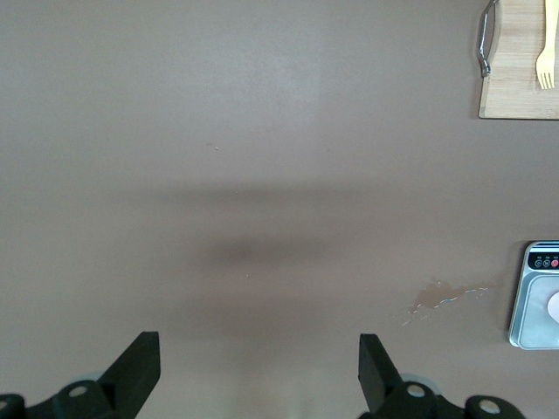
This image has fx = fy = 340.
**Question:** camera to pixel (270,145) longer than camera to pixel (371,318)? Write 1 for yes and 0 for no.
**Answer:** 0

**Question:** please estimate depth for pixel (204,336)
Use m.
**Answer:** 0.600

**Question:** Pixel (181,284) to pixel (164,174), how far? Use m.
**Answer:** 0.188

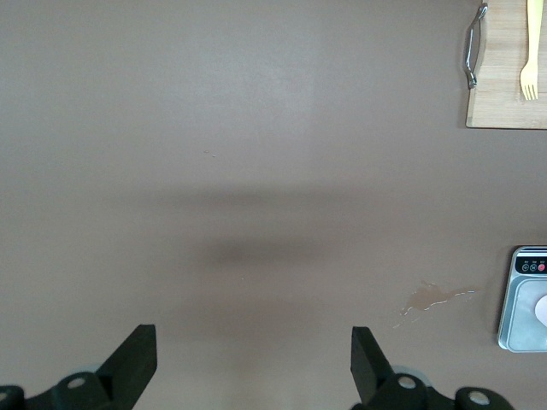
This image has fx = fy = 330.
**Question:** please estimate depth for pixel (471,113)
Use m.
**Answer:** 0.529

**Question:** Pixel (471,113) to pixel (302,200), how far? Use m.
**Answer:** 0.306

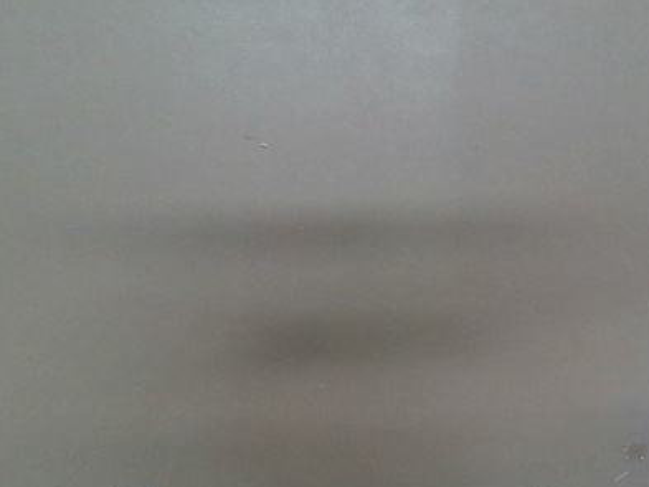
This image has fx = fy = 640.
**Question:** please estimate depth for pixel (217,197)
Use m.
**Answer:** 0.542

**Question:** Pixel (157,378) to pixel (478,76), how far? Use m.
**Answer:** 0.378

